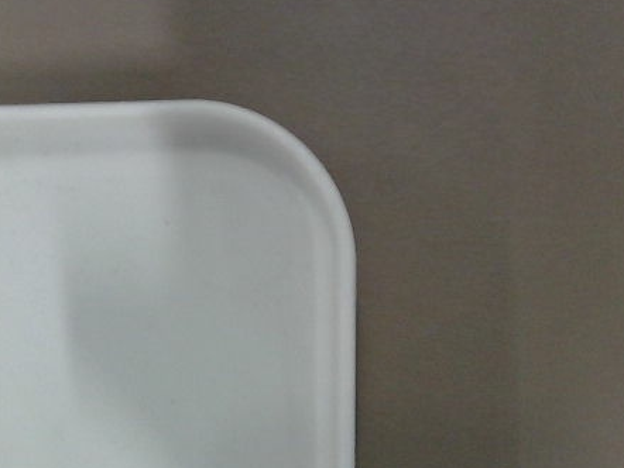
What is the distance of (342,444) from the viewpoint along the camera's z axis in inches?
6.53

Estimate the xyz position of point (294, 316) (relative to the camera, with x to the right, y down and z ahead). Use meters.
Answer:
(-0.004, 0.021, 0.164)

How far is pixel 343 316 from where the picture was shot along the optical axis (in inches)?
6.43

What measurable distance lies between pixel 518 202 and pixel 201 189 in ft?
0.255

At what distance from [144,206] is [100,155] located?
17 millimetres

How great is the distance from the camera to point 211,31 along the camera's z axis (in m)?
0.160

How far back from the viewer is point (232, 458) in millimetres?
166

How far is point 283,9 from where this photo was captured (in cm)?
15.8

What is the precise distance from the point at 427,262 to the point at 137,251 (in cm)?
7.2

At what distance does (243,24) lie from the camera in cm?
15.9

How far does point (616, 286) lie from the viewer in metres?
0.161

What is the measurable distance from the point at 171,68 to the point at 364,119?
0.050m

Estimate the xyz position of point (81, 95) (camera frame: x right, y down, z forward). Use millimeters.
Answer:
(-59, -36, 164)

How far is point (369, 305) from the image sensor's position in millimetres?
165

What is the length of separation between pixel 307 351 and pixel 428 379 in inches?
1.24

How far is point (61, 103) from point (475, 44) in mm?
104

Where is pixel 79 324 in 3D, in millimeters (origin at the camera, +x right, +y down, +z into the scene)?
(-58, 23, 162)

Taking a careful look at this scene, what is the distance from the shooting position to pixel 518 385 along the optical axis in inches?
6.51
